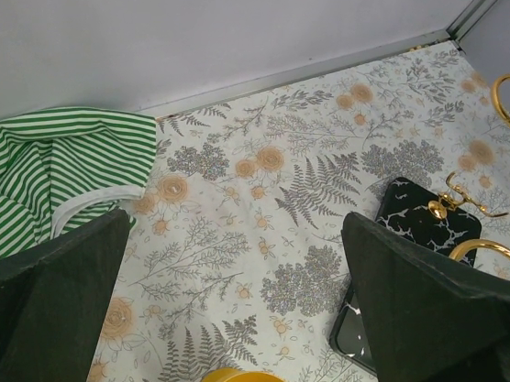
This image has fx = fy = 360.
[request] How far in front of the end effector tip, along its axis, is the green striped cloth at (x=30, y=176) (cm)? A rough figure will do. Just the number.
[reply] 19
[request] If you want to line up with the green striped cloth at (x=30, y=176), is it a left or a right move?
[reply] left
